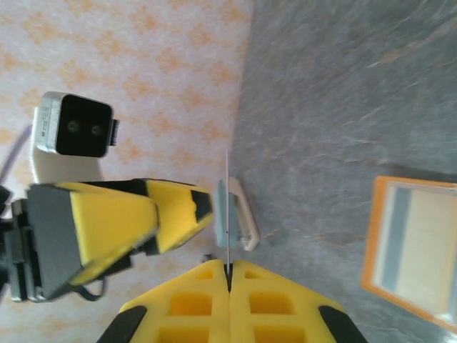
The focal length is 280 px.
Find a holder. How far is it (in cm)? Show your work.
Position in the image: (410, 244)
Edge pixels: (409, 178), (409, 310)
Span in pixels = 310 − 178 = 132 px
Physical span ≈ 10.4 cm
Depth = focal length × physical span / span in pixels = 280 × 10.4 / 132 = 22.1 cm
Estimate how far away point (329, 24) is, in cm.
35.8
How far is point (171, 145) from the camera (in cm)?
65.1
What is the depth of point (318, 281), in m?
0.332
